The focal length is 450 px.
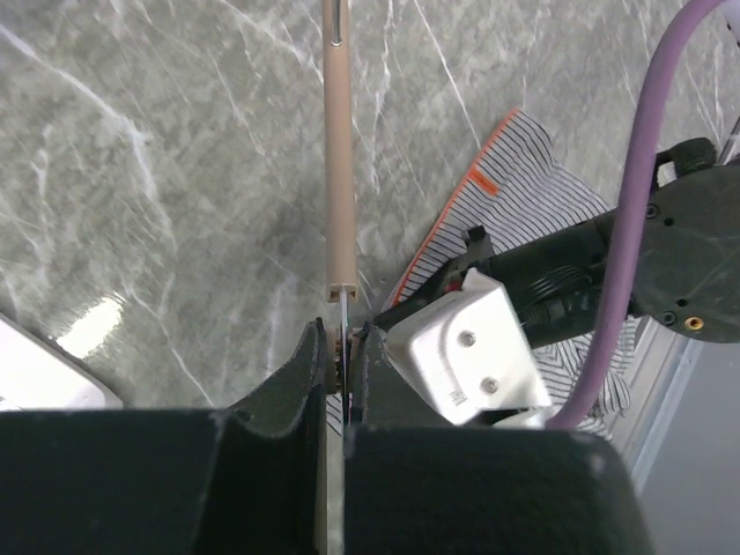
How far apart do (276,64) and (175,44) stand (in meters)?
0.07

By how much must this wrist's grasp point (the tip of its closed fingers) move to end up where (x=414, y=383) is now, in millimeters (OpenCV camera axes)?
(23, 20, 17)

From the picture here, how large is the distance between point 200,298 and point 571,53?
427mm

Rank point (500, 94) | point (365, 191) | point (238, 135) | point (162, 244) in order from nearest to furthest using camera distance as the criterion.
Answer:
1. point (162, 244)
2. point (238, 135)
3. point (365, 191)
4. point (500, 94)

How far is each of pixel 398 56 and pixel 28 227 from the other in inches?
11.26

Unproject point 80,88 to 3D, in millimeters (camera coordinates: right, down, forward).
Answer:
(-171, -114, 266)

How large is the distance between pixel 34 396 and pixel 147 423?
9.95 inches

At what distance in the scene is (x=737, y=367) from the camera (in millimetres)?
537

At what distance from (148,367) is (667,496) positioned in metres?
0.52

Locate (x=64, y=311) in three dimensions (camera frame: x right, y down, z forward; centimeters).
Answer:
(-17.4, 1.8, 25.6)

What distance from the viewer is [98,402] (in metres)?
0.24

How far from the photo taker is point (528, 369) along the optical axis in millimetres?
169

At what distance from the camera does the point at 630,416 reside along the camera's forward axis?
17.86 inches

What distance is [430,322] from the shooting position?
16.7 centimetres

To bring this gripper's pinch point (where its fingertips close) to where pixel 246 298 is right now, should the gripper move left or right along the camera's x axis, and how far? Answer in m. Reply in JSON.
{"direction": "left", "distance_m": 0.075}

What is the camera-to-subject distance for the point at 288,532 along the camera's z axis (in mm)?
60

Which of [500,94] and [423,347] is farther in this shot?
[500,94]

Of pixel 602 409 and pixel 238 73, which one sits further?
pixel 602 409

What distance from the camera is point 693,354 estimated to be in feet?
1.64

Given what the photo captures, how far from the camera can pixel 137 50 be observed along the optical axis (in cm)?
28.1

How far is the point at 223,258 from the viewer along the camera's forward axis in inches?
11.64

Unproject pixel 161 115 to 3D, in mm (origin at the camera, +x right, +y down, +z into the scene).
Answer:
(-131, -105, 285)

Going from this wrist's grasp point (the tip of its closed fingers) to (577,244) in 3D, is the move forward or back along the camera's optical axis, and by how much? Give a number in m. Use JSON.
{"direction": "forward", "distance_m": 0.075}

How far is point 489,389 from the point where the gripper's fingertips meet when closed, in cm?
5.8

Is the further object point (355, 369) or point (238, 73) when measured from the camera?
point (238, 73)

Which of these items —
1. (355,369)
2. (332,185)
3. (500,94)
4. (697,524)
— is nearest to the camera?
(355,369)

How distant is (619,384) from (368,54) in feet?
1.23
